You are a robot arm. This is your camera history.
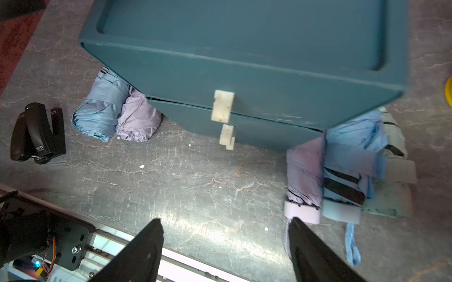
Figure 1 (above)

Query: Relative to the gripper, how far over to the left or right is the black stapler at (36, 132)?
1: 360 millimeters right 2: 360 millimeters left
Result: 2
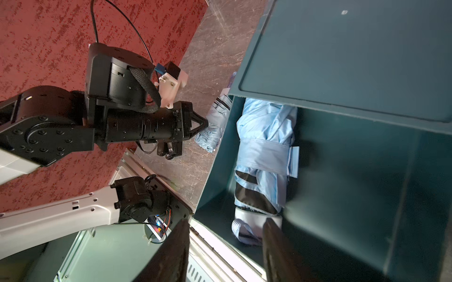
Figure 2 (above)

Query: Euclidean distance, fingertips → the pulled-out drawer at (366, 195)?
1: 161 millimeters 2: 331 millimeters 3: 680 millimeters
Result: 1
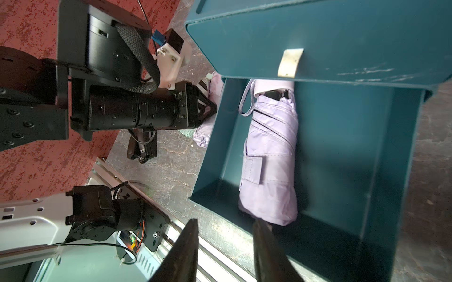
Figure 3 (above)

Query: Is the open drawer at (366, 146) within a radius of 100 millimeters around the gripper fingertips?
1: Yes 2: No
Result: 2
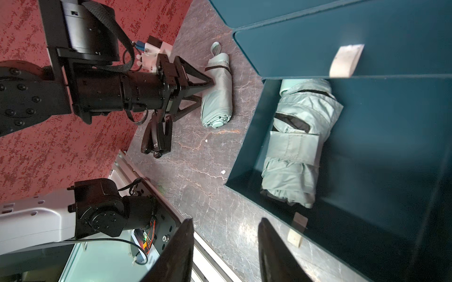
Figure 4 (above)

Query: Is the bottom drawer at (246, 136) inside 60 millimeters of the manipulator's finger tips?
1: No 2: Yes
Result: 1
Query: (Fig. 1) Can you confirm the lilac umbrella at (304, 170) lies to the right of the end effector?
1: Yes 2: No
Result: 1
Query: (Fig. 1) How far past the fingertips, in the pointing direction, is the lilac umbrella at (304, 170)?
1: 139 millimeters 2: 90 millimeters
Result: 1
